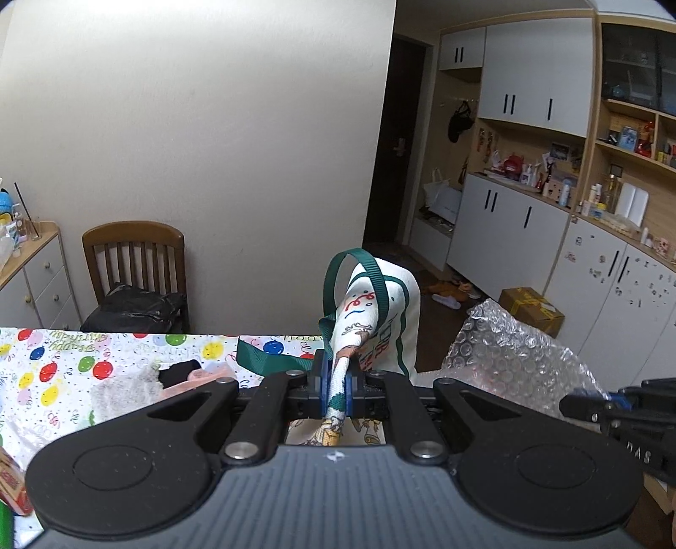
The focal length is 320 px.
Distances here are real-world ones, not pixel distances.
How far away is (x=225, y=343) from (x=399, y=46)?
2970mm

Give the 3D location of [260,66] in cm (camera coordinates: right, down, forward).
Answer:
(-26.0, -74.3, 88.9)

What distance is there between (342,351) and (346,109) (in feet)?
3.777

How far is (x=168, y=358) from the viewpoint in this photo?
490 mm

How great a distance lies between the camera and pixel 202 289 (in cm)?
121.9

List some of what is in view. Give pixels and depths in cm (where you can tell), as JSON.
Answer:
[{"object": "chair", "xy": [135, 261], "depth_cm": 105.2}, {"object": "balloon-print cloth", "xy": [64, 372]}, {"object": "grey cloth", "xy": [122, 392], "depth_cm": 37.4}, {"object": "bubble wrap", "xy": [507, 354]}]

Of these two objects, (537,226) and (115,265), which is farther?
(537,226)

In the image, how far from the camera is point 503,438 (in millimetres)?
58

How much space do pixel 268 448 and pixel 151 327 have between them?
1.036 m

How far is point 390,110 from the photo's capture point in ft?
8.490

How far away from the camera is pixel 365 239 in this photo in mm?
3095

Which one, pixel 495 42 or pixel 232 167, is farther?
pixel 495 42

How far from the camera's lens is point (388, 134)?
2.700 metres

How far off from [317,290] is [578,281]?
1.443 m

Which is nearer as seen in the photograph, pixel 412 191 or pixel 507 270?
pixel 507 270

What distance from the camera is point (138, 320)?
913 mm

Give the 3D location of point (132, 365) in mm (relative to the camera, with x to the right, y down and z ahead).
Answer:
(-352, 145, 453)

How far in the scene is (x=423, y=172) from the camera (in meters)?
2.824
